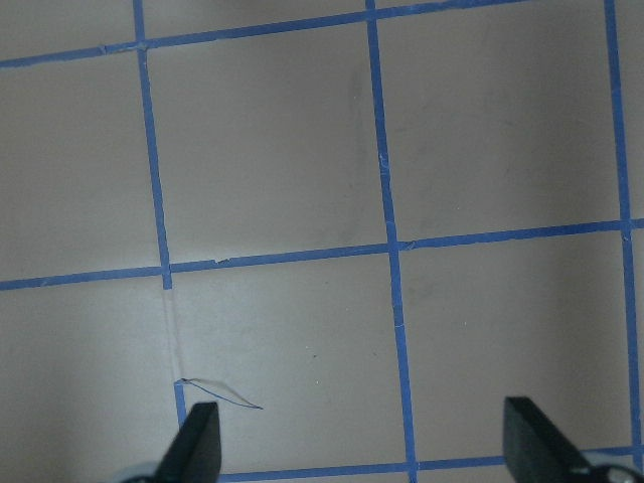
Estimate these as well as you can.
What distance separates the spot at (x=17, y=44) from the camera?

Roughly 19.6 inches from the viewpoint.

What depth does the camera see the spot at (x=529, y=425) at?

About 5.0 inches from the camera.

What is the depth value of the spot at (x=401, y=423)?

Depth: 19.8 inches.

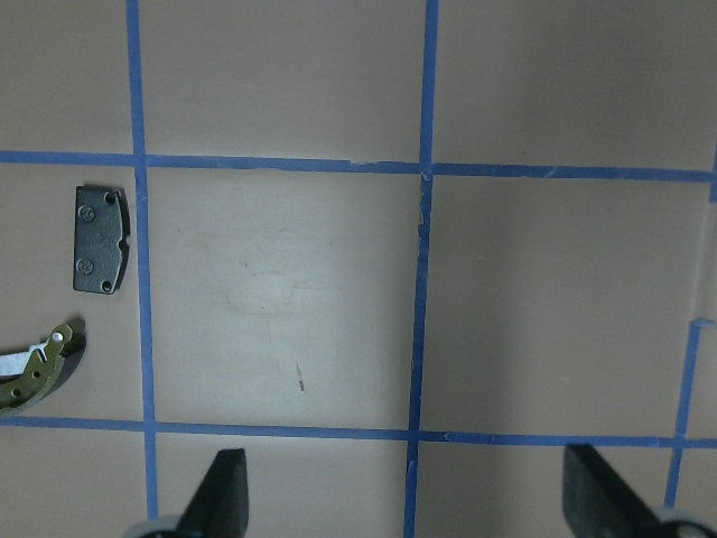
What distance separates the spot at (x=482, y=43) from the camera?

Roughly 16.3 inches from the viewpoint.

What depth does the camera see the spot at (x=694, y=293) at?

About 17.6 inches from the camera.

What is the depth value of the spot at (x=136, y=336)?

Depth: 18.0 inches.

